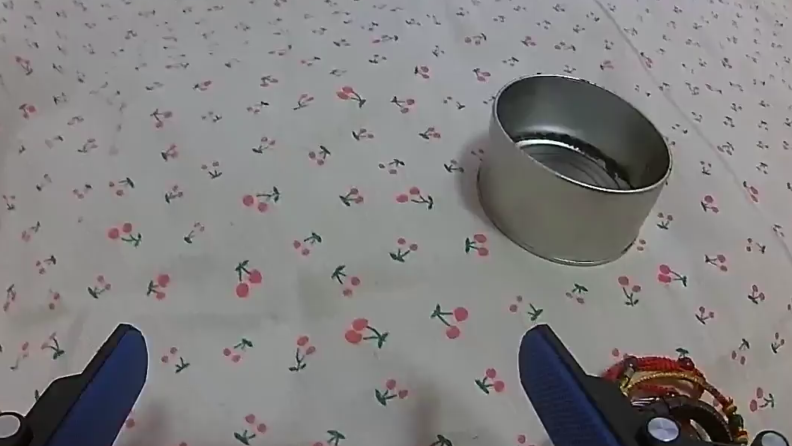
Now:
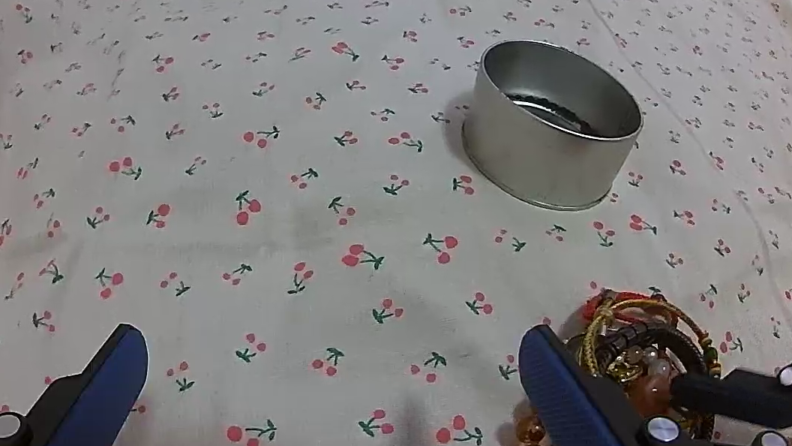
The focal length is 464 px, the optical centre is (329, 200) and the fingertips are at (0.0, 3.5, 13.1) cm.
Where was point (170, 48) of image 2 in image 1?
[170, 100]
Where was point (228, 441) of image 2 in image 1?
out of view
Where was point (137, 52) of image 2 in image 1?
[137, 105]
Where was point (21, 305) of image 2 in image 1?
[24, 378]
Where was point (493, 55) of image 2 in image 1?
[509, 93]
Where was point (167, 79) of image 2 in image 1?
[166, 135]
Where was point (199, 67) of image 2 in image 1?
[200, 120]
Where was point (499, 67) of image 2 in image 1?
[516, 105]
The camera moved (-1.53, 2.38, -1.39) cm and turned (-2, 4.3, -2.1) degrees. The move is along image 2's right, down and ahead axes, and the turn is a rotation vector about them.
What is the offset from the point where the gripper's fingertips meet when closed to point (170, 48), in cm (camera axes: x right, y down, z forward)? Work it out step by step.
Match in image 1: (170, 100)
Lens distortion: too large to triangulate
Estimated depth ≈ 29.6 cm
Right of the camera ≈ -11.0 cm
Down from the camera ≈ -10.5 cm
Offset = (right, down, depth) - fingertips = (-11.0, -10.5, 29.6) - (0.0, 3.5, 13.1) = (-11.0, -14.0, 16.5) cm
Would the fingertips close on that exact spot? no
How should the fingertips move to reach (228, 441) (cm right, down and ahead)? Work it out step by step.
Match in image 1: out of view, so can't triangulate
Estimated depth ≈ 15.3 cm
Right of the camera ≈ -3.8 cm
Down from the camera ≈ 9.0 cm
Offset = (right, down, depth) - fingertips = (-3.8, 9.0, 15.3) - (0.0, 3.5, 13.1) = (-3.8, 5.5, 2.2) cm
Would the fingertips close on that exact spot? no
